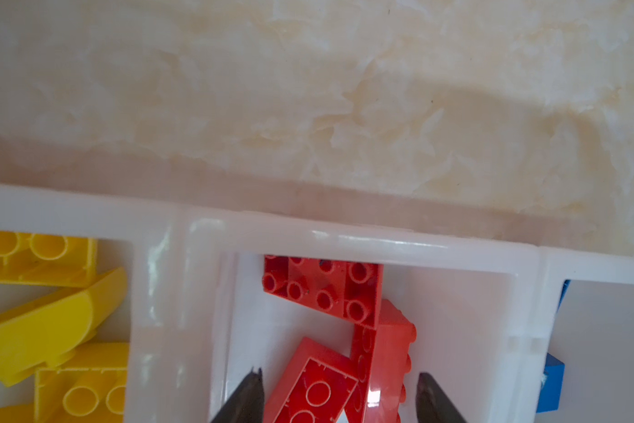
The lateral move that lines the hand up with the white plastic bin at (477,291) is 58 mm to the right.
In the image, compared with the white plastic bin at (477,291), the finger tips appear lower.
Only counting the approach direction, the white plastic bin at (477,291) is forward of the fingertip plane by 36 mm.
